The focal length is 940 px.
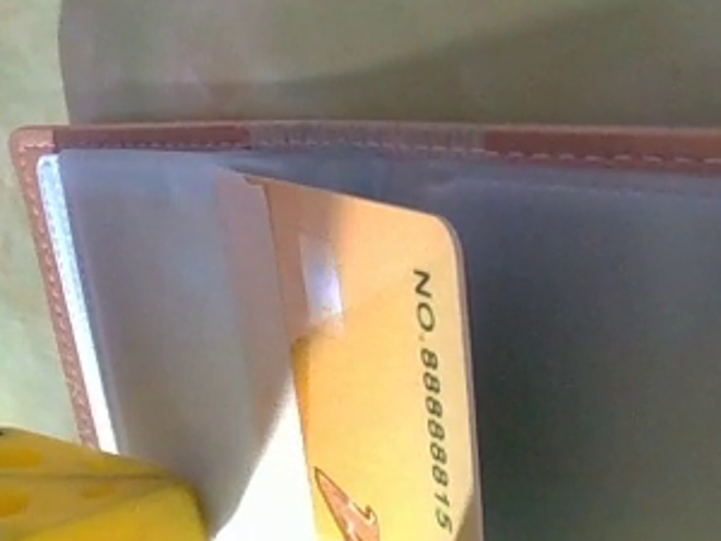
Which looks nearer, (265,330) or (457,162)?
(457,162)

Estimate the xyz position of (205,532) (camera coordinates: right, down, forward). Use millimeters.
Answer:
(-26, 44, 158)

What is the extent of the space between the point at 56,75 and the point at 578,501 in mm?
114

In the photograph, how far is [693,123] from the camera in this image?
0.279 feet

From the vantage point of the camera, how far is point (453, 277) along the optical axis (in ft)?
0.276

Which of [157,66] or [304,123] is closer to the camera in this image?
[304,123]

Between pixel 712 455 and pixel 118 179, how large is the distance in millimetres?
101

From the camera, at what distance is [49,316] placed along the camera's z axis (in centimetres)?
19.2

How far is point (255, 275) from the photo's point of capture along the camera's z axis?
12.6 centimetres

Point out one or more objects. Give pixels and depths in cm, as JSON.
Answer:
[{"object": "card", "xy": [373, 364], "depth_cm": 10.0}, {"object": "sleeve", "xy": [710, 412], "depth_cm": 9.0}]

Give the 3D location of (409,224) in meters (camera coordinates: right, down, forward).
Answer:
(0.005, -0.004, 0.089)

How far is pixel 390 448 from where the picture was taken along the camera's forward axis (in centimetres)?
10.1

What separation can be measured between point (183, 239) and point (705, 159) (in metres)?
0.082

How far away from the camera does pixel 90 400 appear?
18.3 cm

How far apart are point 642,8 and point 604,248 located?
0.079 ft

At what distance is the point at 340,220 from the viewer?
0.101 meters

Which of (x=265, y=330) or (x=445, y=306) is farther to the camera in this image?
(x=265, y=330)

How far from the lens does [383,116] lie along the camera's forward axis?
113 millimetres
